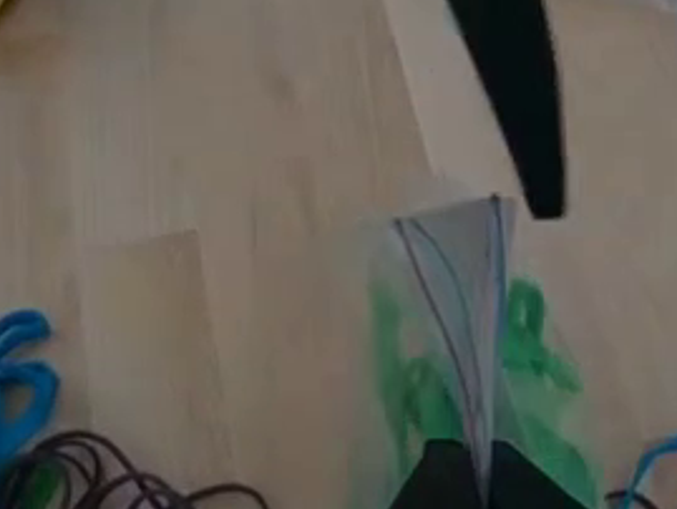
(1) Please report the distance between the lens and the spot at (x=23, y=81). Report lengths in centimeters. Roughly is fine. Return JSON.
Solution: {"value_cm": 33}
(2) Depth of the spot at (x=127, y=381) from the viewer in centimeters? Roughly is fine. Return JSON.
Solution: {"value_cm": 27}
(3) Camera-to-spot at (x=230, y=230) range in centimeters? Roughly is fine. Return JSON.
Solution: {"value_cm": 30}
(4) Can you tell if the spot at (x=66, y=369) is more than 50cm away from the camera? Return JSON.
Solution: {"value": false}
(5) The spot at (x=393, y=467) — depth in centimeters? Roughly is fine. Return JSON.
Solution: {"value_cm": 25}
(6) What is the direct line distance between the spot at (x=393, y=467) and the spot at (x=66, y=369) in centimeters? Roughly is fine. Return JSON.
Solution: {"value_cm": 11}
(7) Based on this photo, what's the distance between the spot at (x=388, y=102) and the spot at (x=230, y=230) in centimeters? Roughly is fine. Return JSON.
Solution: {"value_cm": 8}
(8) Tell me how far into the scene the spot at (x=51, y=245) sits, measured from the camera. Report lengths in centimeters. Roughly is fine. Return JSON.
Solution: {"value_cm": 30}
